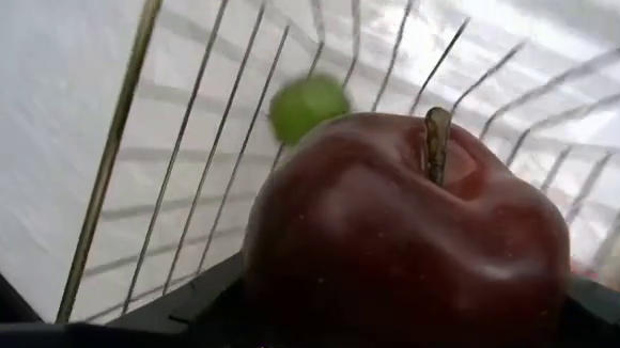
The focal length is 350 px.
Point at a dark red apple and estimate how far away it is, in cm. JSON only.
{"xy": [407, 272], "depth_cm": 5.9}
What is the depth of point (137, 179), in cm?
27.5
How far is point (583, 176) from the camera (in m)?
0.24
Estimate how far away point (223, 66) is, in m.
0.26
